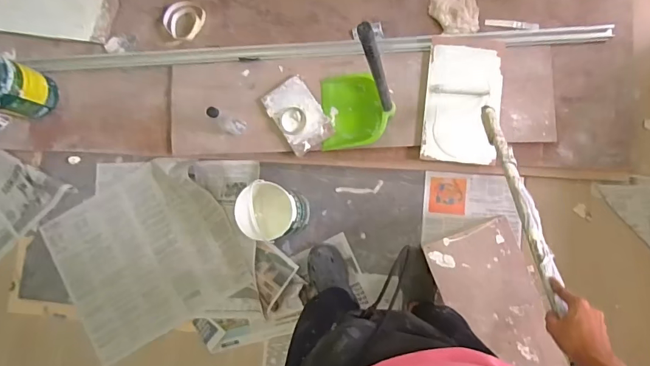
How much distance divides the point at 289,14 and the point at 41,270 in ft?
4.340

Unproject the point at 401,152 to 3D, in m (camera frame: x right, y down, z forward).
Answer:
(0.259, -0.100, 1.344)

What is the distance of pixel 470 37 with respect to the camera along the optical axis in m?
1.288

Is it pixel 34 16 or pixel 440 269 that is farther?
pixel 34 16

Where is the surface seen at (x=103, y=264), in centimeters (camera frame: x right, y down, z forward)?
(-79.1, 29.8, 163.3)

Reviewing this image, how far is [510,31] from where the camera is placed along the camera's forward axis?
126.4 centimetres

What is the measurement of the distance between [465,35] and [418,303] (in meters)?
0.860

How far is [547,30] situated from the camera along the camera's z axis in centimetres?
124.3

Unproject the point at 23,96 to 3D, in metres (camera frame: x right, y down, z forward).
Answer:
(-1.002, -0.293, 1.551)

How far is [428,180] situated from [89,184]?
4.117 ft

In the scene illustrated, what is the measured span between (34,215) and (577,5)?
6.839ft

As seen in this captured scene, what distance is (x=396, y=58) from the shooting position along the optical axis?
4.462ft

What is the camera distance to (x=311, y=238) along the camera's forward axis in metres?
1.417

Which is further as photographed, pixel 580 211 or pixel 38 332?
pixel 38 332

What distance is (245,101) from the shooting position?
1.447 meters

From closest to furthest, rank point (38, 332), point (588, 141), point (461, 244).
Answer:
point (461, 244) < point (588, 141) < point (38, 332)

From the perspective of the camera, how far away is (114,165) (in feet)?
5.296

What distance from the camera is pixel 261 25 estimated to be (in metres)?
1.512

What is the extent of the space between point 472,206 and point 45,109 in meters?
1.556

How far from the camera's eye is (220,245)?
1.499 meters

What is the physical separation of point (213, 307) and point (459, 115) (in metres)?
1.055

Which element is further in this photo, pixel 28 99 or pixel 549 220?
pixel 28 99

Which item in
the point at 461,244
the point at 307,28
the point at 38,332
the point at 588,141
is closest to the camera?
the point at 461,244
